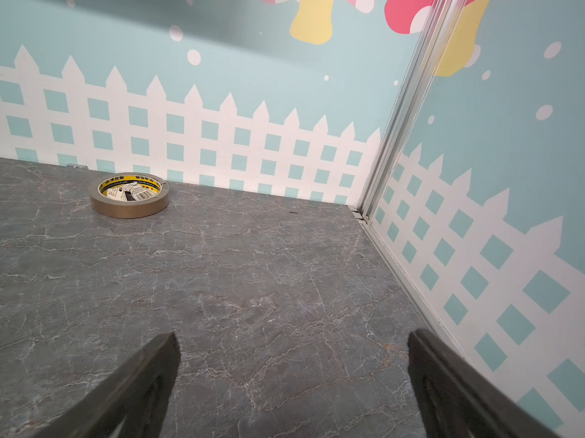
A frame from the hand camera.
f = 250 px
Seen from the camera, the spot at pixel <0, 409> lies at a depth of 6.4 inches.
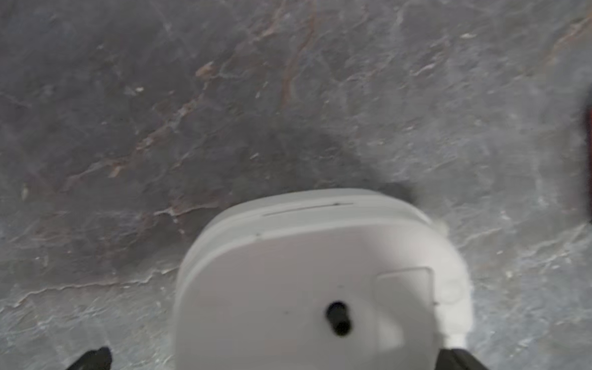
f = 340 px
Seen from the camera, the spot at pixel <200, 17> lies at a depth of 4.5 inches.
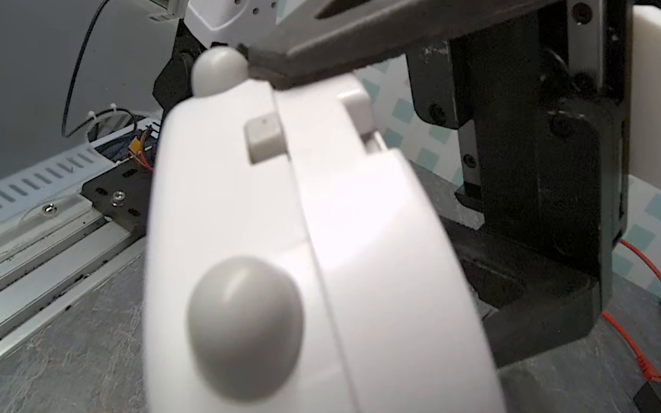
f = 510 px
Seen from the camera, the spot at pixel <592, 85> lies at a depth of 5.2 inches.
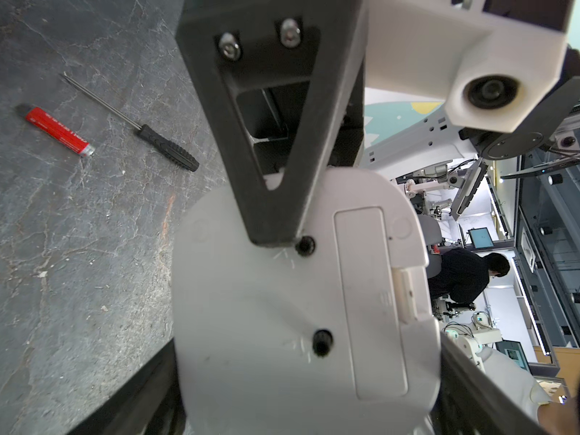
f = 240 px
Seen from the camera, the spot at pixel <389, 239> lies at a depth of 2.9 inches.
